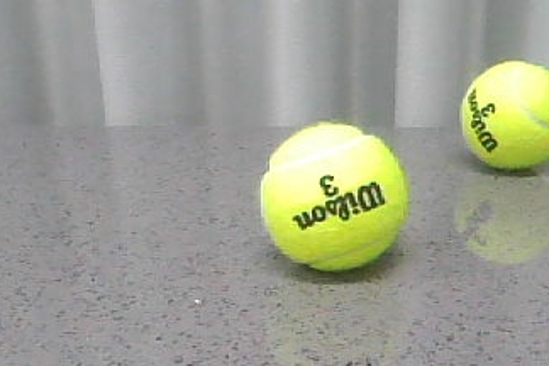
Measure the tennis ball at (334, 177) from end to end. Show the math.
Actual size ≈ 6.3 cm
Endpoints: (334, 124), (334, 270)
Size in pixels = 270 - 124 = 146 px
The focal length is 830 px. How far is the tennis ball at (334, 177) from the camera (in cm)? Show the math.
Distance from the camera = focal length × actual size / size in pixels = 830 × 6.3 / 146 = 35.8 cm
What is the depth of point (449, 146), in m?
0.593
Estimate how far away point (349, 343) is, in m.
0.321
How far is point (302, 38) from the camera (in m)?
0.610
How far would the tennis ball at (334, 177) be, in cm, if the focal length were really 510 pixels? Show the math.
Distance from the camera = focal length × actual size / size in pixels = 510 × 6.3 / 146 = 22.0 cm
